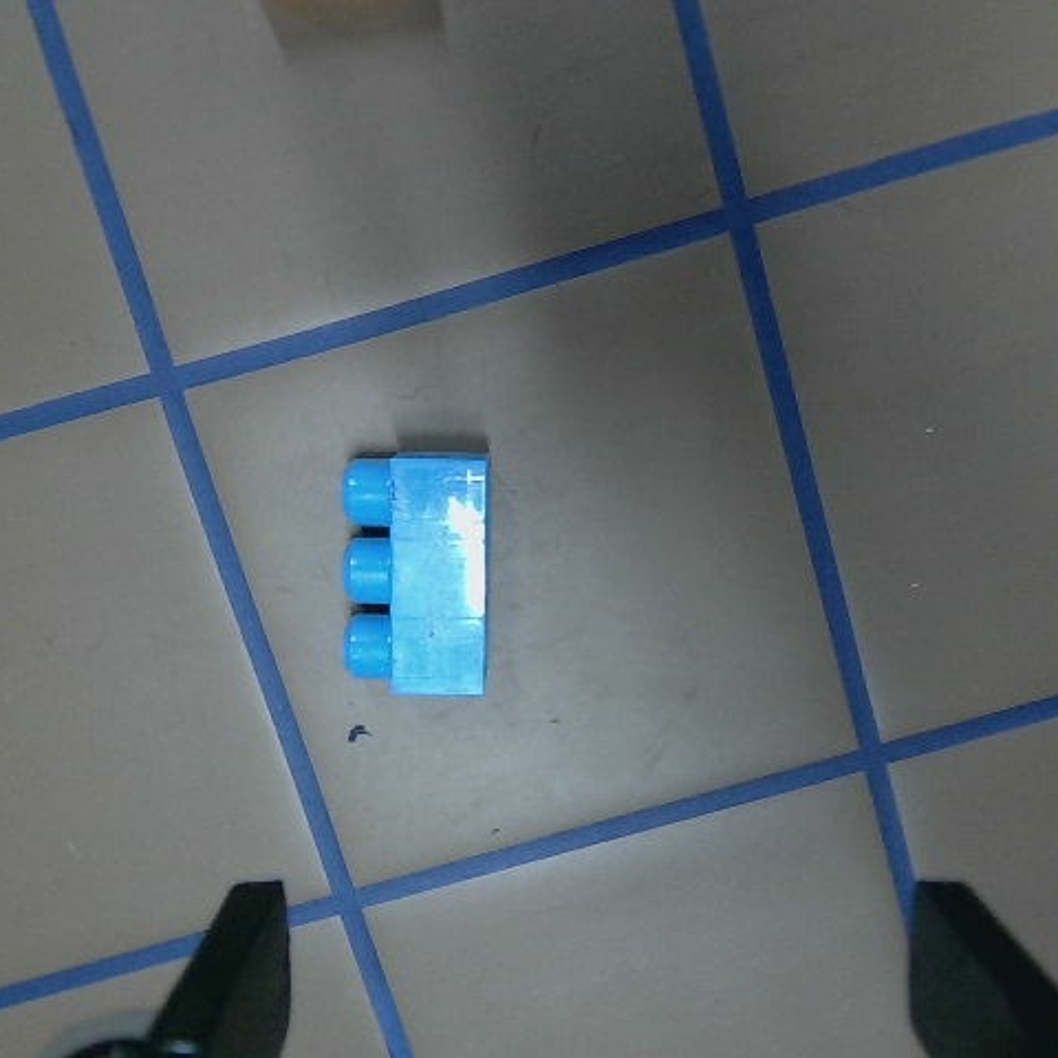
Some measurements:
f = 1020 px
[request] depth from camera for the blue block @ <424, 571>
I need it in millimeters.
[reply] The blue block @ <424, 571> sits about 382 millimeters away.
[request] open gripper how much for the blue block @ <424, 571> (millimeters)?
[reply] Looks like 54 millimeters.
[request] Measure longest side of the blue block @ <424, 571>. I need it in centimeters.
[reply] I'd put the blue block @ <424, 571> at 9.1 centimeters.
